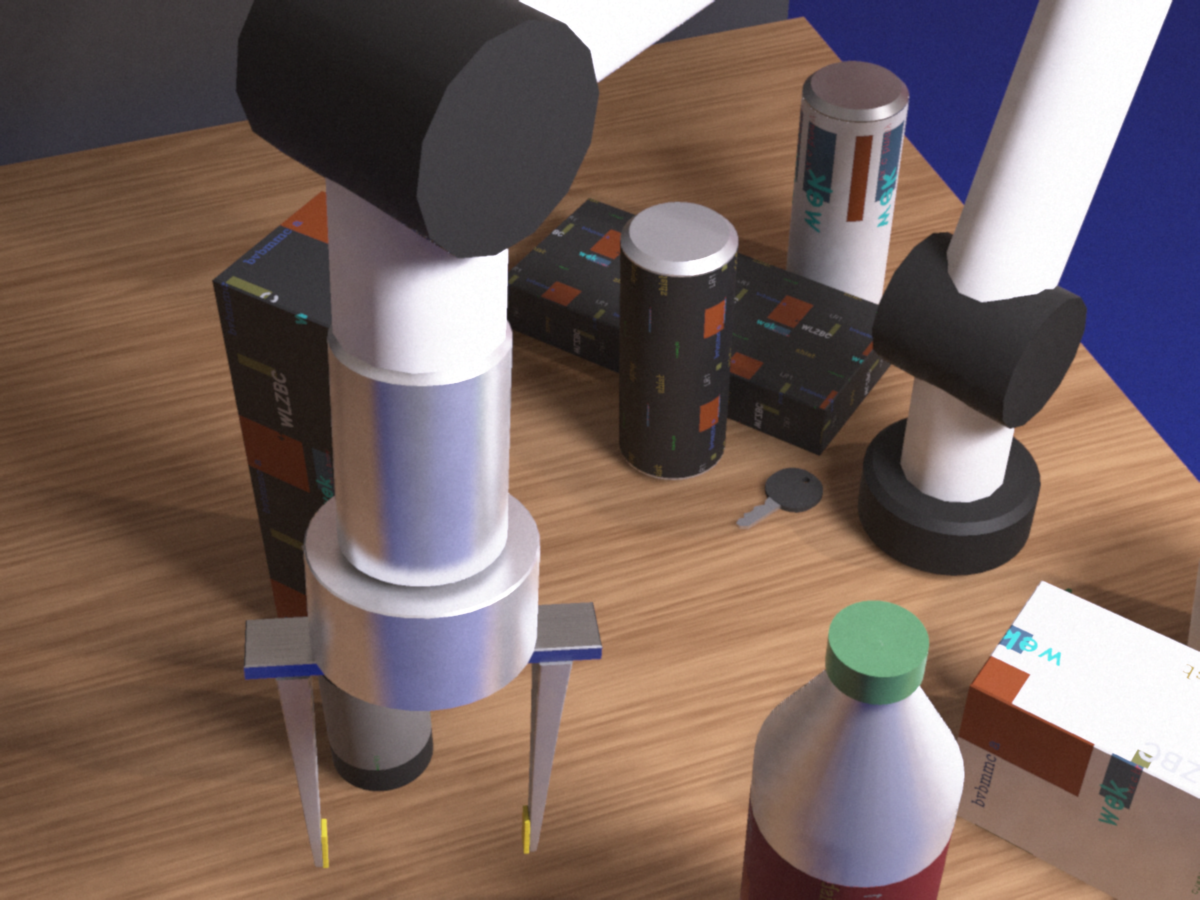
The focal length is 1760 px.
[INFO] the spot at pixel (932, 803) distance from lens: 55 cm
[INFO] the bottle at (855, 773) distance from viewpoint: 54 cm
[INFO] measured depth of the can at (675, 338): 80 cm
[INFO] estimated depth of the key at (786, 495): 85 cm
